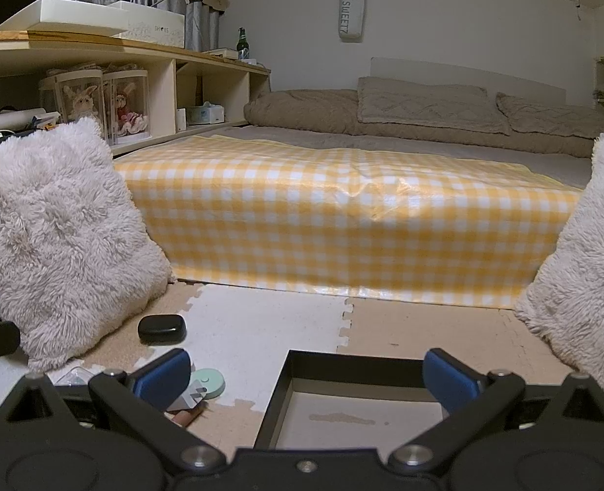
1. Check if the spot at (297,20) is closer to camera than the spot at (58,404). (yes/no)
No.
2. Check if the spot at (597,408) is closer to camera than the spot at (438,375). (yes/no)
Yes.
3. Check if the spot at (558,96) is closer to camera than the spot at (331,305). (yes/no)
No.
